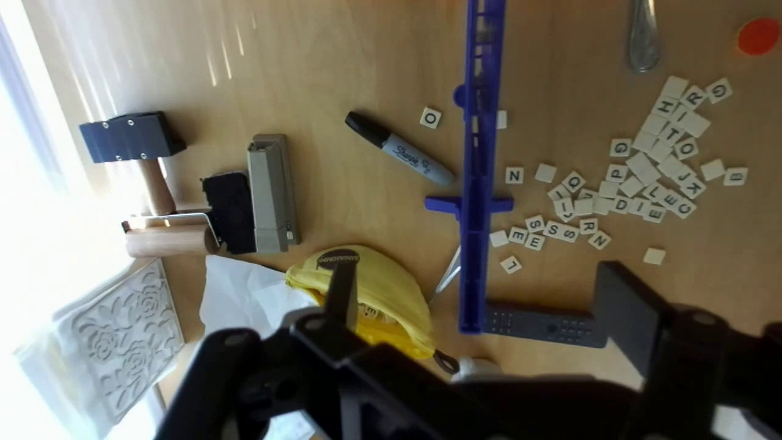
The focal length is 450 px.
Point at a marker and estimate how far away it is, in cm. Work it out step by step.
Location: (412, 161)
Endpoints: (348, 114), (451, 183)
Span in the image = √((451 - 348)² + (183 - 114)²) = 124 px
Actual span ≈ 13.7 cm
Depth = focal length × actual span / span in the image = 450 × 13.7 / 124 = 49.7 cm
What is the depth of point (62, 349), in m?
0.464
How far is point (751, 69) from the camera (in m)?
0.425
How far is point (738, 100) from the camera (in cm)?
43.8
